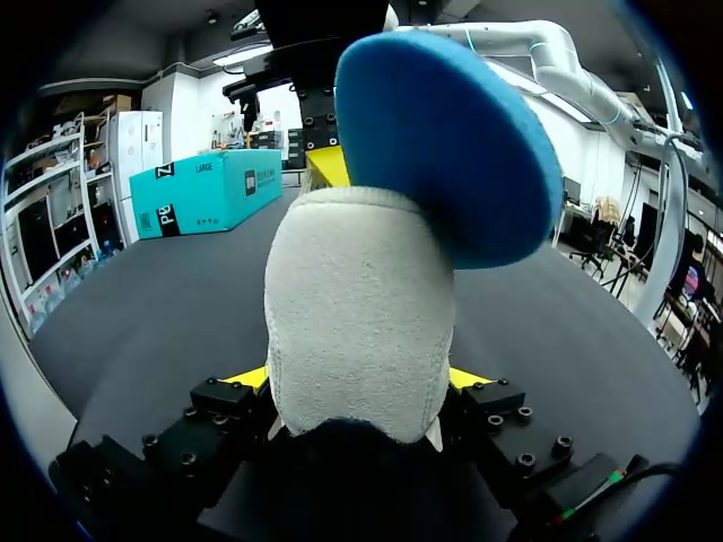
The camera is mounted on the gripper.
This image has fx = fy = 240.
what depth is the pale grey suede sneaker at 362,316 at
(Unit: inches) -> 2.2 in
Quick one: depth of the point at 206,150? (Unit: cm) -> 267.4 cm
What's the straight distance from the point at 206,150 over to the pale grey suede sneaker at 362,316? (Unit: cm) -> 397.7 cm
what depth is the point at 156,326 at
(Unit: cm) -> 16.4 cm
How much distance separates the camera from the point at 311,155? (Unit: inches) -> 4.1 in
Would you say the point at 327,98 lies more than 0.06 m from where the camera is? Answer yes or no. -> yes
